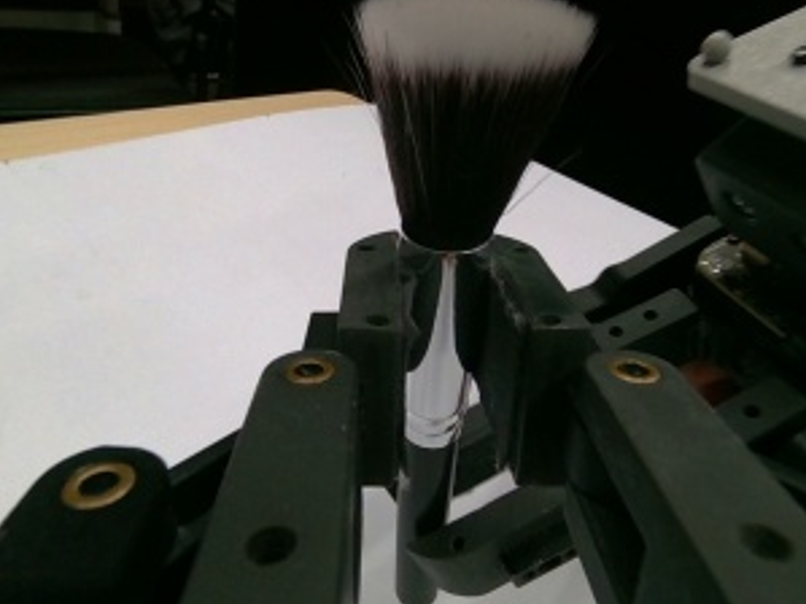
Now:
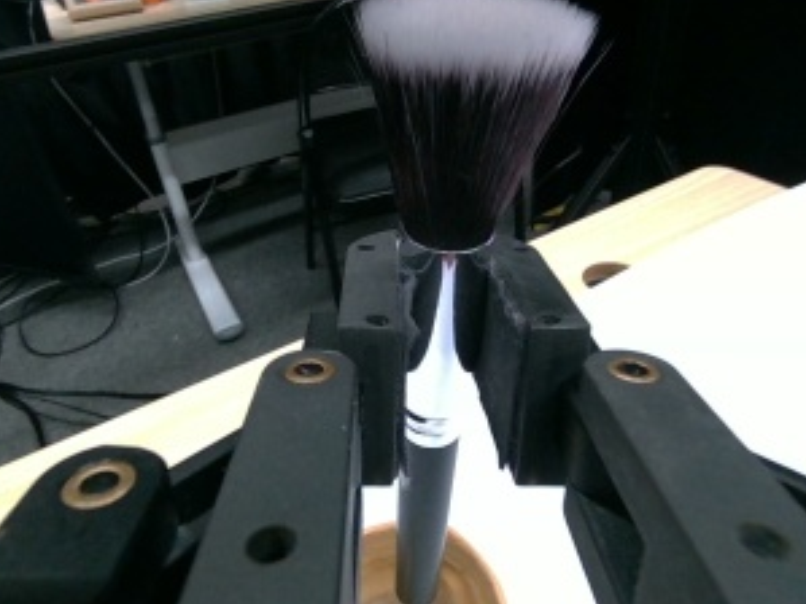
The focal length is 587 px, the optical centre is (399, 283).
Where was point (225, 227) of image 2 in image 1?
out of view
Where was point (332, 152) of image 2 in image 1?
out of view
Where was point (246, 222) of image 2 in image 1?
out of view
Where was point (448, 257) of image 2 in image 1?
moved
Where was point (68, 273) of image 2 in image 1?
out of view
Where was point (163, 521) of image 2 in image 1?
on the gripper
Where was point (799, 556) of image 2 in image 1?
on the gripper
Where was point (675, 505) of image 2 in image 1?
on the gripper
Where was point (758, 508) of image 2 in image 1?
on the gripper
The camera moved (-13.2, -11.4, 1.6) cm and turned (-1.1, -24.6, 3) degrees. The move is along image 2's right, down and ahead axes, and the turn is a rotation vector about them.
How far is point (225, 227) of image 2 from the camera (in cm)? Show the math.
In image 1: out of view, so can't triangulate
Depth by eye ≈ 186.9 cm
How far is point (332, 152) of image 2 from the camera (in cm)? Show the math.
In image 1: out of view, so can't triangulate
Depth by eye ≈ 120.1 cm
